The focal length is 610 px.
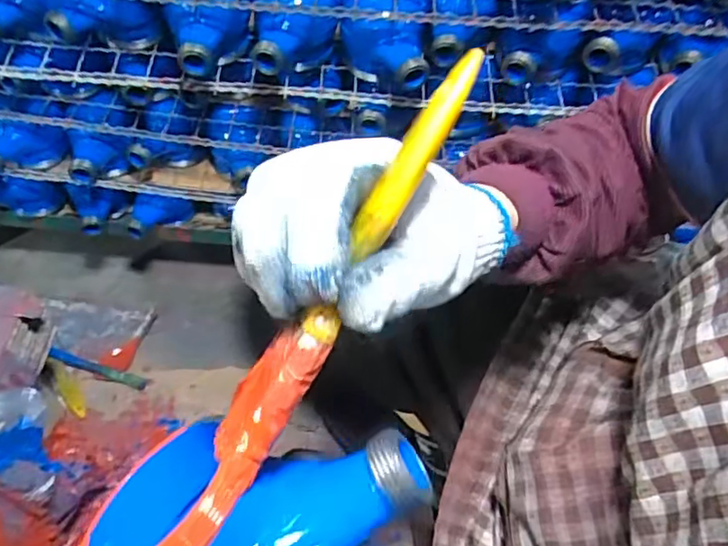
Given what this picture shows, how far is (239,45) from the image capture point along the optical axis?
0.620 meters

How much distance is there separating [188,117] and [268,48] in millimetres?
207

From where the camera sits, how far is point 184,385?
0.820 metres

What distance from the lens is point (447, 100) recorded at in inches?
8.55

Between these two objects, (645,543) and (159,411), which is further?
(159,411)

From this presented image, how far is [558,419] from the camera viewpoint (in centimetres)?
42.3

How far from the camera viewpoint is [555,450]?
1.338ft

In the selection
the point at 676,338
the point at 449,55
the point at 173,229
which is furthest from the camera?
the point at 173,229

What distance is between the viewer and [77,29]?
570 millimetres

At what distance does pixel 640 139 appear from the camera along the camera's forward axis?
390 mm

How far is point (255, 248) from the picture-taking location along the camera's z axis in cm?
21.9

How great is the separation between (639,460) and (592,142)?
186mm

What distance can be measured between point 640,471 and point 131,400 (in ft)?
2.186

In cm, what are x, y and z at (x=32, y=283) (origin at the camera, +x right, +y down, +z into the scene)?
(-50.3, 1.6, 89.5)

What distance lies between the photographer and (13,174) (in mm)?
738

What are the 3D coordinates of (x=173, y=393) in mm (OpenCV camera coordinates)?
(-259, 163, 812)

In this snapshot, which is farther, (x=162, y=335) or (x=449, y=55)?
(x=162, y=335)

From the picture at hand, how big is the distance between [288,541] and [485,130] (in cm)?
59.7

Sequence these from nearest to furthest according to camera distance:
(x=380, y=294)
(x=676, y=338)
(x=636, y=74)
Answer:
(x=380, y=294), (x=676, y=338), (x=636, y=74)

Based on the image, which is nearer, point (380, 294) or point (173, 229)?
point (380, 294)

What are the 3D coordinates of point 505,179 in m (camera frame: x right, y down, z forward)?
(0.083, -0.055, 0.359)

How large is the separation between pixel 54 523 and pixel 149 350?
0.286 meters

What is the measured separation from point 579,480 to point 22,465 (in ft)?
1.559
